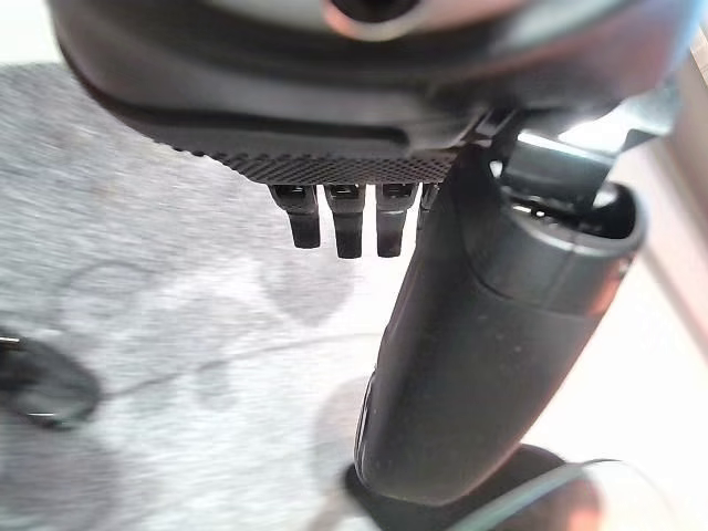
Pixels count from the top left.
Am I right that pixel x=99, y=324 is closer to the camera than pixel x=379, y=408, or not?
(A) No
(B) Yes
A
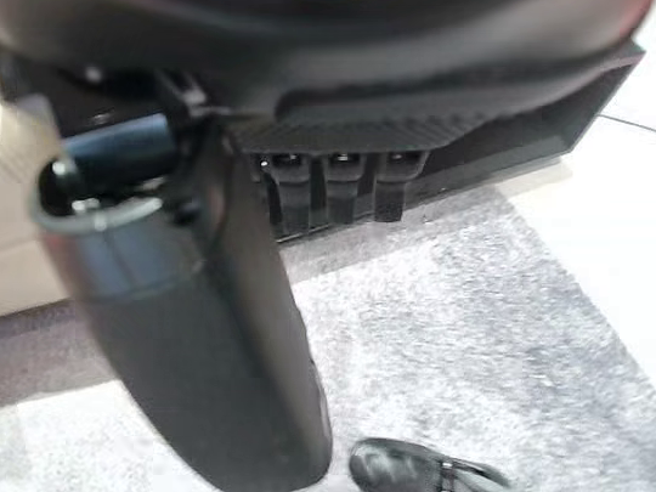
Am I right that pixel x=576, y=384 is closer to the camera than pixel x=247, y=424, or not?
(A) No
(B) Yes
A
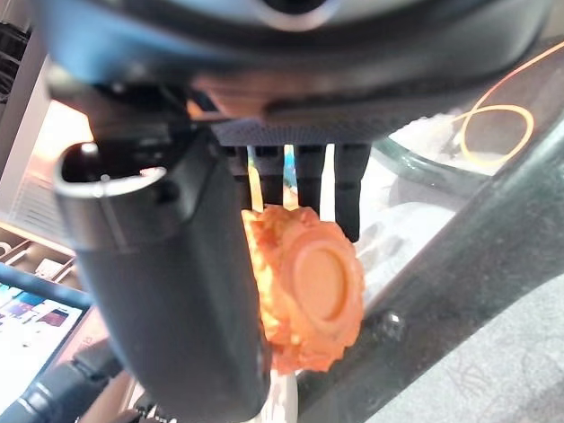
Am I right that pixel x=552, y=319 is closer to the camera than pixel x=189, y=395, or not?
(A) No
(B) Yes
A
